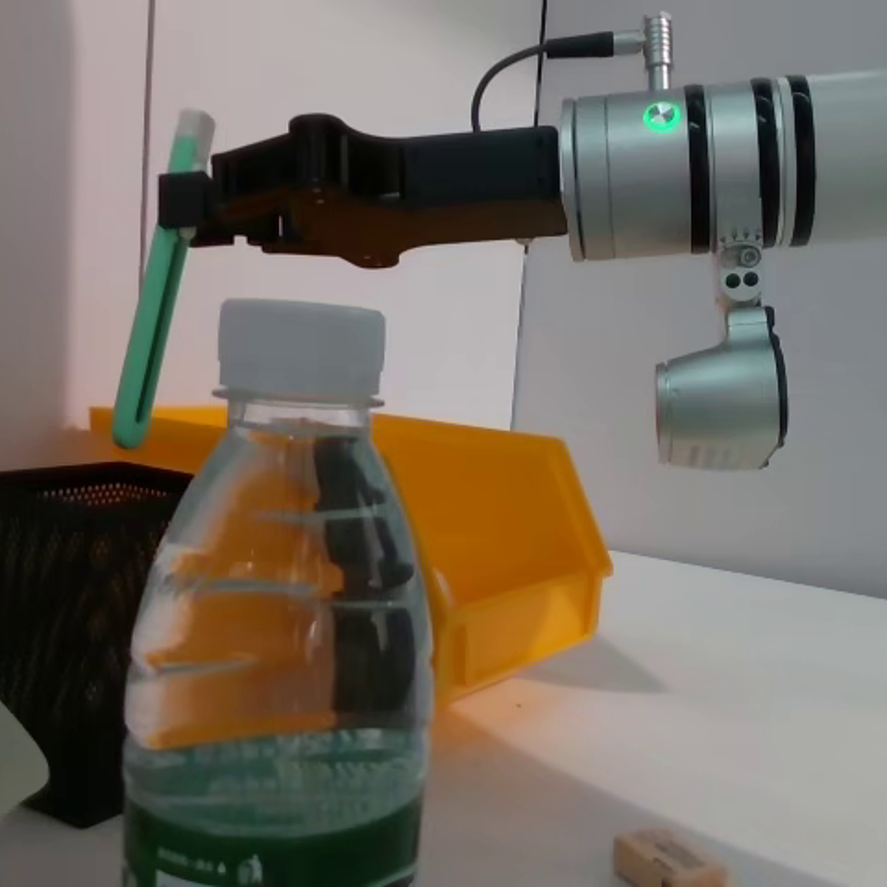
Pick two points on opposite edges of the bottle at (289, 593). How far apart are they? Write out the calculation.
Actual span ≈ 5.2 cm
Opposite edges: (146, 593), (424, 593)
Span in the image = 424 − 146 = 278 px
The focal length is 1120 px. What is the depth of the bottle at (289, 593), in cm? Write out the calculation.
Depth = focal length × actual span ÷ span in the image = 1120 × 5.2 ÷ 278 = 20.9 cm
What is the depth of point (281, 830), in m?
0.206
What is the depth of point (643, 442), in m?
0.887
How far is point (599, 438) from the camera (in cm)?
90.1
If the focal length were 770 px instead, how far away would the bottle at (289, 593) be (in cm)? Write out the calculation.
Depth = focal length × actual span ÷ span in the image = 770 × 5.2 ÷ 278 = 14.4 cm
